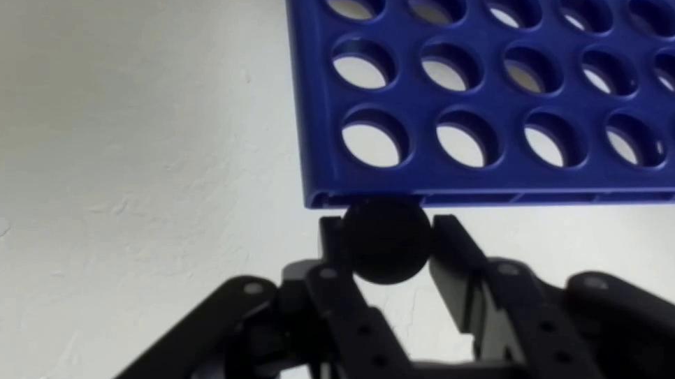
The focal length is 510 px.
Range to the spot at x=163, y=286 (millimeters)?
269 mm
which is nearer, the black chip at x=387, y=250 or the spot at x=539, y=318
The spot at x=539, y=318
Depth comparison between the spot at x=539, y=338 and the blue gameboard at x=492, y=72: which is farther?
The blue gameboard at x=492, y=72
